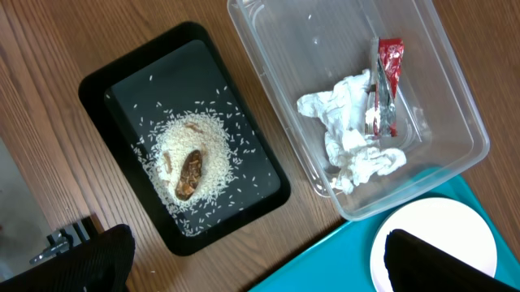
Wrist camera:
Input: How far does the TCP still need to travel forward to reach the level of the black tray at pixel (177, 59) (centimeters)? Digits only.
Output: 31.3
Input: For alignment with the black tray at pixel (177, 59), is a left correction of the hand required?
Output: yes
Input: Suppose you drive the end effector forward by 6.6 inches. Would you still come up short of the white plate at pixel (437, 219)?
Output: yes
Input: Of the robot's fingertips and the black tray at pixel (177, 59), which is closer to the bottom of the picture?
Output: the robot's fingertips
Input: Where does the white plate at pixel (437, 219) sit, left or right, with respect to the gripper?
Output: right
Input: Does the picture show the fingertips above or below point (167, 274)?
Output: above
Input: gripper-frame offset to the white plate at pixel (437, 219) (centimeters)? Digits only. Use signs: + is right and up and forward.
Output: 26.6, -19.9, 23.5
